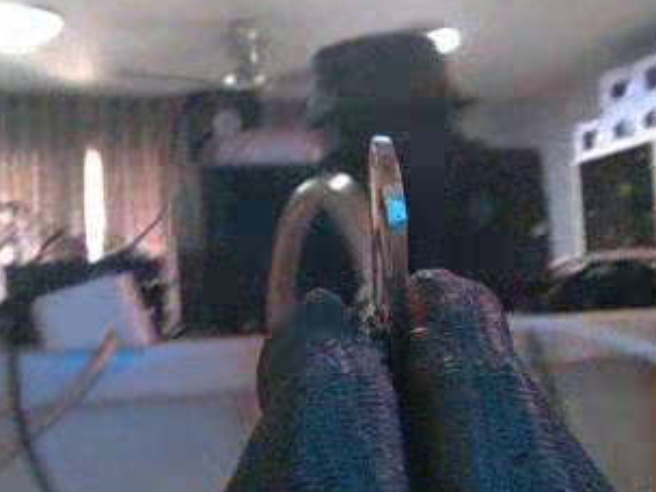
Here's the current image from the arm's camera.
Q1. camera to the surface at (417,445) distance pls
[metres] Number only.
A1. 0.073

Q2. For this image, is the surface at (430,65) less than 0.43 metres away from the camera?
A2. no

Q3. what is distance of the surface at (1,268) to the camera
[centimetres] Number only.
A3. 62.0

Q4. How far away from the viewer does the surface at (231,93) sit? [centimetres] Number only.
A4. 87.8

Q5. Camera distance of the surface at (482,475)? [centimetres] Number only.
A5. 6.5

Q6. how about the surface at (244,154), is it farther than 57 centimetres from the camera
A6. yes

